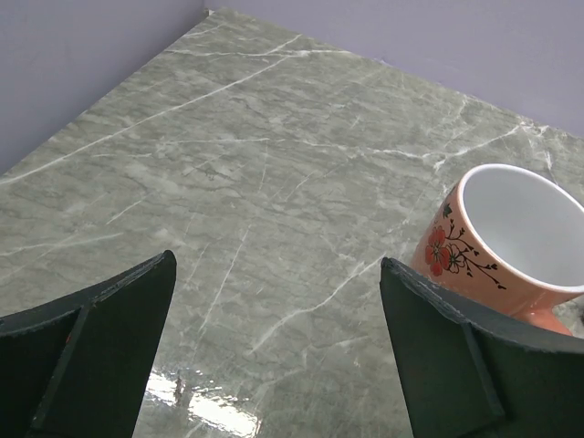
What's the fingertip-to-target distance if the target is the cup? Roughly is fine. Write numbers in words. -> one hundred sixty-eight millimetres
